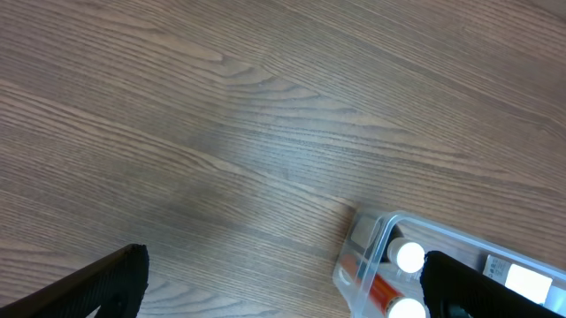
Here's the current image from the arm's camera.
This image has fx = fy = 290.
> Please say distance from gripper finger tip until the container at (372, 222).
29.4 centimeters in a straight line.
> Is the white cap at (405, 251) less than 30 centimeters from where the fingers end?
Yes
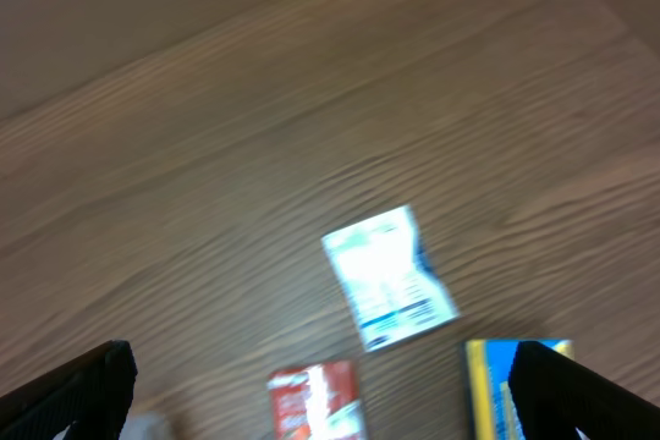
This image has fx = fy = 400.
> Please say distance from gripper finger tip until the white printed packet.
25.7 centimeters in a straight line.
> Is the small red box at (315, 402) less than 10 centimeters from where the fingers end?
No
